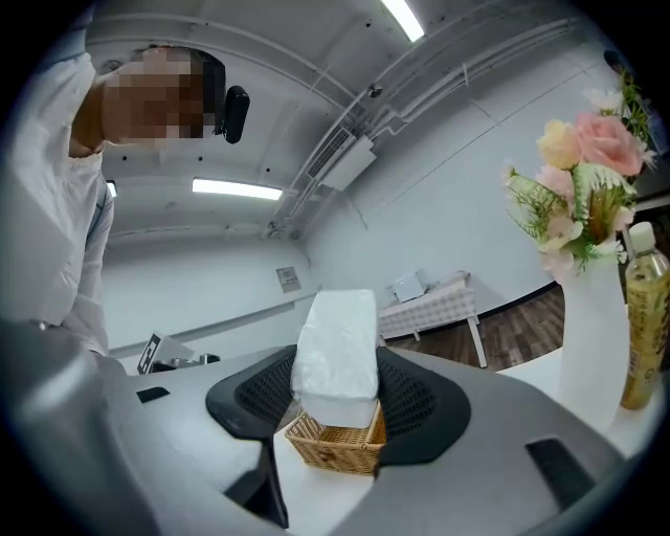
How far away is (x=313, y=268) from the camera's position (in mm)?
3754

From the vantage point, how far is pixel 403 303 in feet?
5.272

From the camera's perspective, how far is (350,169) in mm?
2211

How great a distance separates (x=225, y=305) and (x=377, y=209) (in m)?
2.964

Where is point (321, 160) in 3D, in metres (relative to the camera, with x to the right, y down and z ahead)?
(-0.189, -1.533, 1.972)

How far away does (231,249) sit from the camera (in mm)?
2706

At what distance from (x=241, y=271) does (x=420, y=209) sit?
3.149 metres

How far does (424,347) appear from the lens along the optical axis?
1.800 meters

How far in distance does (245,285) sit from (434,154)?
3.693 m

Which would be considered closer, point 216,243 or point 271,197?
point 271,197

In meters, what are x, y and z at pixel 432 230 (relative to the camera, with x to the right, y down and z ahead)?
(1.336, -0.526, 1.934)

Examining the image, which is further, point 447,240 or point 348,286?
point 348,286

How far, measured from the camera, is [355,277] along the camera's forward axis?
2.934 metres

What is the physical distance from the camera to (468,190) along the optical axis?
153.0 centimetres

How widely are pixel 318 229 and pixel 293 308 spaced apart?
179.7 cm

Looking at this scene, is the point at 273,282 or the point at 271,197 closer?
the point at 271,197

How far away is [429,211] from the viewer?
192.7cm

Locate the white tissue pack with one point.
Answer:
[337, 351]
